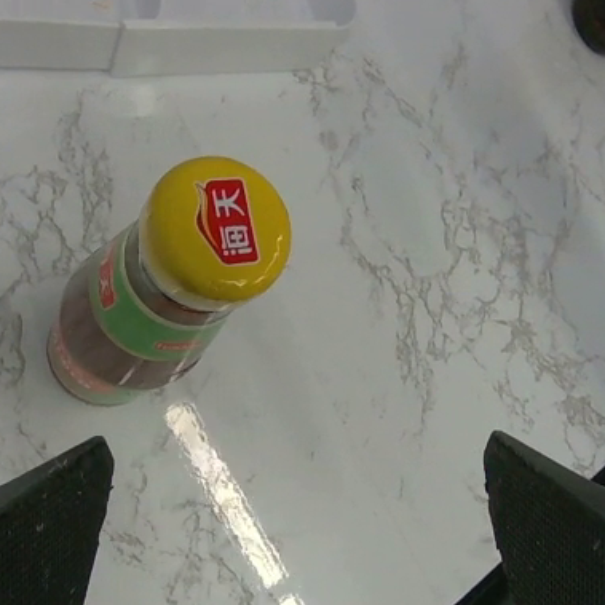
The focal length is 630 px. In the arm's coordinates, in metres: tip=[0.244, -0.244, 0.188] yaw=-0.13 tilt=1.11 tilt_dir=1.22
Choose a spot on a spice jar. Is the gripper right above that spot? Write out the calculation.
Spice jar: at (144, 305)
Going straight down, the gripper lands at: (154, 469)
Gap right in the image ≈ -0.034 m
Gap up in the image ≈ 0.036 m
Image right, in the arm's axes = (cos(yaw), sin(yaw)) = (cos(-0.13), sin(-0.13)) = (0.992, -0.130)
Image up, in the arm's axes = (-sin(yaw), cos(yaw)) = (0.130, 0.992)
Move = gap right × image right + gap up × image up = -0.034 × (0.992, -0.130) + 0.036 × (0.130, 0.992) = (-0.029, 0.040) m
Target = tip + move = (0.244, -0.244) + (-0.029, 0.040) = (0.215, -0.204) m
Distance to move = √((-0.029)² + 0.040²) = 0.049 m
Lined up (within 0.02 m)? 0.049 ≥ 0.02, so no
